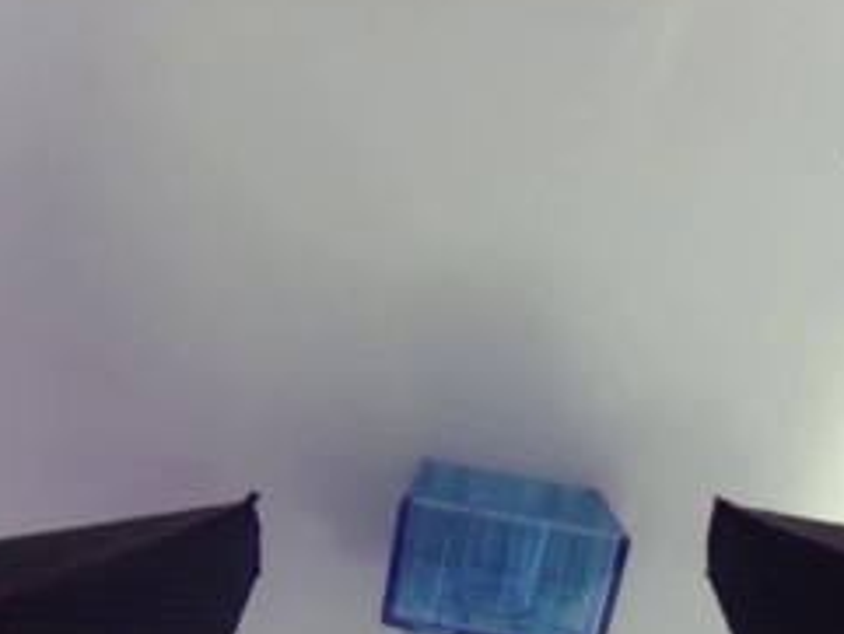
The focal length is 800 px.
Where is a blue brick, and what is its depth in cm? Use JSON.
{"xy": [509, 569], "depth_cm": 10.5}
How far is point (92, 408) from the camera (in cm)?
13.4
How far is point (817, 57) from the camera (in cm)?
13.6
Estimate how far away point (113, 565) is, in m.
0.069
